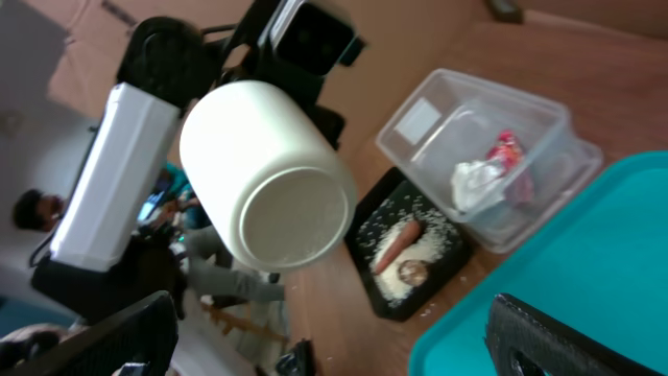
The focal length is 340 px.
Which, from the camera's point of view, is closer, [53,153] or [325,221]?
[325,221]

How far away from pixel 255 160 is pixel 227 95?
54 mm

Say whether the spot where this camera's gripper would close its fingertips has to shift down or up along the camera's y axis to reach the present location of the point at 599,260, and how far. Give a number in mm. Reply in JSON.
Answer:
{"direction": "down", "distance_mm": 47}

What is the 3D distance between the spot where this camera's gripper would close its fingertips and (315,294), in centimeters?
69.0

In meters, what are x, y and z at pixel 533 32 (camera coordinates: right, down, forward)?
(0.391, -0.297, 0.647)

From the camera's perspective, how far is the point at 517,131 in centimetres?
54.6

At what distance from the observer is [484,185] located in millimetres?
499

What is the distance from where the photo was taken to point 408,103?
0.658m

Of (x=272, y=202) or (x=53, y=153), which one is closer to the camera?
(x=272, y=202)

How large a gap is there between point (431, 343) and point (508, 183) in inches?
9.56

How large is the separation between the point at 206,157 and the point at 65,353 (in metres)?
0.093

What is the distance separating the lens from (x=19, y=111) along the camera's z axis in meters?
3.169

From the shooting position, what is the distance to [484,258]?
1.578ft

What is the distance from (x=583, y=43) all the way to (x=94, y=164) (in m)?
0.695

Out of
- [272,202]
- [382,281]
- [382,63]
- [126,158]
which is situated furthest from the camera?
[382,63]

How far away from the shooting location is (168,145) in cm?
29.7

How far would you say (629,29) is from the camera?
48.5 cm

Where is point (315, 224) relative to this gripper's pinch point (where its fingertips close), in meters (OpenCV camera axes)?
(-0.006, -0.020, 0.039)

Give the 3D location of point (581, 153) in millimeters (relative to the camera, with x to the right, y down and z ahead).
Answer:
(330, -44, 441)

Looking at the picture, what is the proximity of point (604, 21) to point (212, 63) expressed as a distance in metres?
0.586

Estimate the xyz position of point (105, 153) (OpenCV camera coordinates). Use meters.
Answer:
(-0.188, -0.028, 0.281)

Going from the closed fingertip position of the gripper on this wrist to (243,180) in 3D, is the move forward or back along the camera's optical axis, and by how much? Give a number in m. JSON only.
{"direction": "forward", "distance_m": 0.026}

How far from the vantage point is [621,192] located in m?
0.387

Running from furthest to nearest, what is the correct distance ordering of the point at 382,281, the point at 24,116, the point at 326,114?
the point at 24,116
the point at 382,281
the point at 326,114

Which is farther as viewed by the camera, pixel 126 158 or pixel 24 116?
pixel 24 116

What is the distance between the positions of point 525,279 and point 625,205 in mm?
137

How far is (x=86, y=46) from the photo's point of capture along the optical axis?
68.7cm
